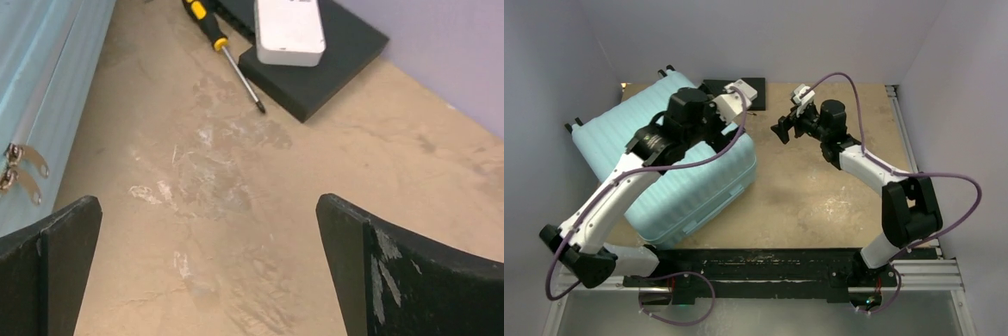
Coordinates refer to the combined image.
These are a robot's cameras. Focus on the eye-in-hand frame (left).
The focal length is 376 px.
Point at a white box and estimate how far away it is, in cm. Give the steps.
Pixel: (290, 23)
Opposite edges: (255, 25), (321, 25)
Span in the image = 321 - 255 = 66 px
Actual span ≈ 7.4 cm
Depth = focal length * actual span / span in the image = 376 * 7.4 / 66 = 42.2 cm
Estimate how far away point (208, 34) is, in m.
0.444
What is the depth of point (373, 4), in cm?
43.8
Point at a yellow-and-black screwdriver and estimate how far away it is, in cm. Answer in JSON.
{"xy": [217, 33], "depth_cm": 43.9}
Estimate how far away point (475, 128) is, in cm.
41.8
